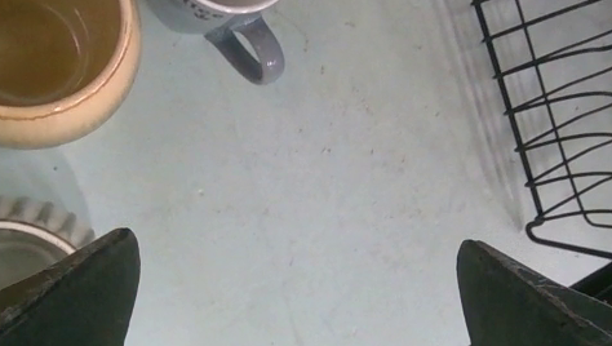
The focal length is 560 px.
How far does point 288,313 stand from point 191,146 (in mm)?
119

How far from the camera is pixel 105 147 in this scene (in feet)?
0.989

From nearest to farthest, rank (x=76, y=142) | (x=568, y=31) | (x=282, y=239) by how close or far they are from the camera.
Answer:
1. (x=76, y=142)
2. (x=282, y=239)
3. (x=568, y=31)

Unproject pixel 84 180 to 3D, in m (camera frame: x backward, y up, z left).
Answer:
(-0.297, -0.004, 0.119)

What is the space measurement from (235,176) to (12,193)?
120 mm

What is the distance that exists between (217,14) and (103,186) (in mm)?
119

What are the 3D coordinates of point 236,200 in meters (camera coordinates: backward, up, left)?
(-0.332, -0.017, 0.042)

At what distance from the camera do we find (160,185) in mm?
314

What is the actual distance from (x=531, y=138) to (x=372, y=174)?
0.142 meters

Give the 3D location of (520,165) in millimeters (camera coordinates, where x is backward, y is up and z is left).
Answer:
(-424, 5, -164)

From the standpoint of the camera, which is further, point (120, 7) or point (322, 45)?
point (322, 45)

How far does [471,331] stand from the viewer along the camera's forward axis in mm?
136

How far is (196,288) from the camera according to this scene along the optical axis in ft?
1.053

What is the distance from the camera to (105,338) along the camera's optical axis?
0.407 ft

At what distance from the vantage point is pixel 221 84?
32.9cm

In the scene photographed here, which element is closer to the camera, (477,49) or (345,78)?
(345,78)

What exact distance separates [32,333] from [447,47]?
1.176ft

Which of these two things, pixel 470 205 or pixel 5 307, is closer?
pixel 5 307

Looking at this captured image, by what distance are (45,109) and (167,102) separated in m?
0.109

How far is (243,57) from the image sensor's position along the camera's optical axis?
0.974 ft

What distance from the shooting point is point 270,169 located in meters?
0.341

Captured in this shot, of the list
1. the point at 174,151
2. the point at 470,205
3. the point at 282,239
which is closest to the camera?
the point at 174,151

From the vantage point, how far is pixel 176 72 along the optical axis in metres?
0.318
